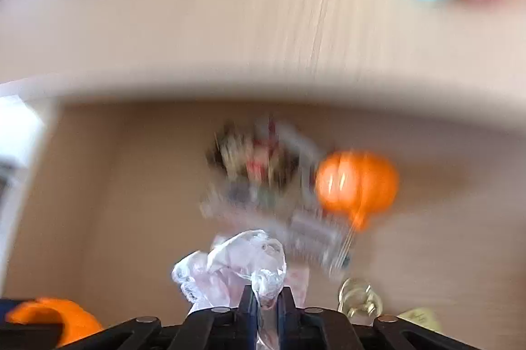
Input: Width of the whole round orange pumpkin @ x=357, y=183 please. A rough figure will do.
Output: 6 centimeters
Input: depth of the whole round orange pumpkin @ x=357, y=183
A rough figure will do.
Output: 22 centimeters
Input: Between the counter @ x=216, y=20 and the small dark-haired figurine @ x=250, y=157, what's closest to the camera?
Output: The counter
